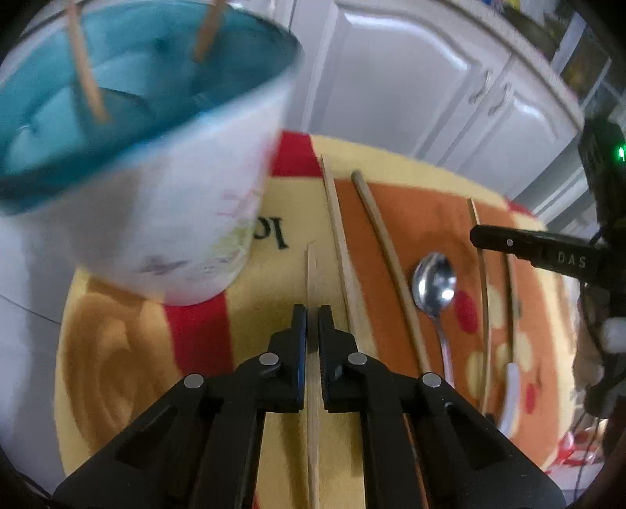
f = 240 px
Point x=481, y=124 is how far from the camera in cm? Digits only.
42
Verify: point x=412, y=268 has smaller depth from the camera than point x=407, y=165. Write 1 for yes and 0 for no.
1
Of point x=351, y=172 and point x=231, y=209, which has the smaller depth?
point x=231, y=209
Point x=387, y=284 is how far from the camera in cm? Digits only.
15
I'd like the distance from the camera to point x=315, y=453. I need it in cm. Digits only.
10
